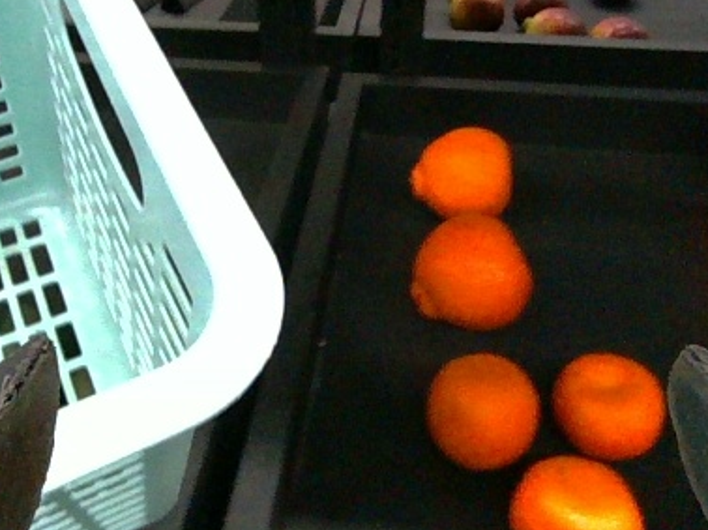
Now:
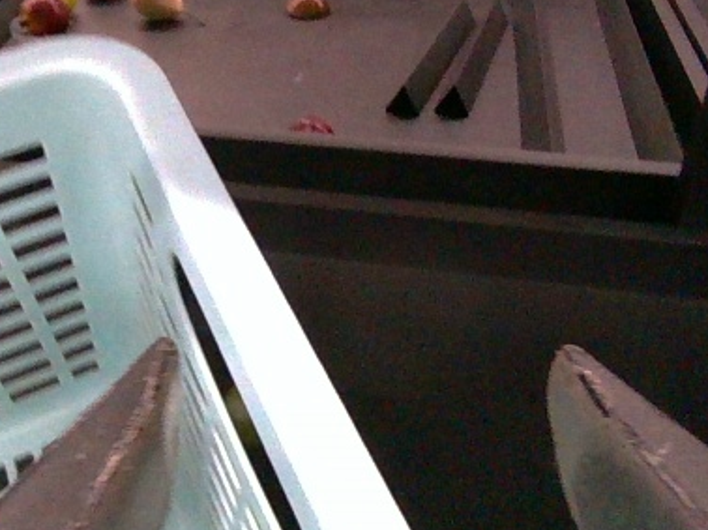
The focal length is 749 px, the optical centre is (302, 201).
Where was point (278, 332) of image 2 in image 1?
[119, 21]
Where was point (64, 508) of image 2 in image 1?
on the gripper
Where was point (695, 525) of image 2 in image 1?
on the gripper
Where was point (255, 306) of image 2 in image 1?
[105, 6]
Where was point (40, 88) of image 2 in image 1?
out of view
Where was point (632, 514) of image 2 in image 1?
on the gripper
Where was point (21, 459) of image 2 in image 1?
out of view
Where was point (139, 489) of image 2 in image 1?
on the gripper
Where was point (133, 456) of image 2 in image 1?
on the gripper
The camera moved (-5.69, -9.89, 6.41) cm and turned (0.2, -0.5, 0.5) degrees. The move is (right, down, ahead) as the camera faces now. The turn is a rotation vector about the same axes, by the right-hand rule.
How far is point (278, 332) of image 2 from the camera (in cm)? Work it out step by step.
In image 1: (119, 21)
Lens distortion: small
With the camera's turn undone = (119, 21) rotated by (-0.2, 0.5, -0.5) degrees = (125, 26)
Disparity in y = 26 - 332 = -306 px
Pixels from centre = 26 - 201 = -175 px
Depth = (focal length * move down - pixels from centre * move ahead) / disparity = (749 * (-9.89) - (-175) * 6.41) / (-306) = (-7407.61 - (-1121.75)) / (-306) = -6285.86 / (-306) = 20.5 cm
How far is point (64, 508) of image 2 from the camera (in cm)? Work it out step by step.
In image 1: it moves with the camera, so can't triangulate
Depth by eye ≈ 6.8 cm
